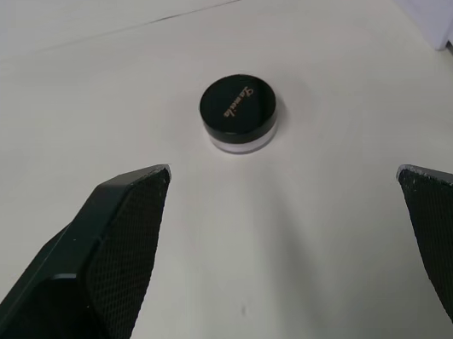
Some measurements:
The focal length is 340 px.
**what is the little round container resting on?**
It's resting on a white, slightly shiny surface.

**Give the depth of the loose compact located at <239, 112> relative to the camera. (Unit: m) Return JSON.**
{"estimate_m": 0.237}

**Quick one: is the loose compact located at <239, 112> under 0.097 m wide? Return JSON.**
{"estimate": true}

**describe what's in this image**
A small round cosmetic-style jar with a black lid sits on a white surface, with two dark textured gripper fingers reaching in from the left and right edges.

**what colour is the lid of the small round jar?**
The lid is black with gold-coloured lettering.

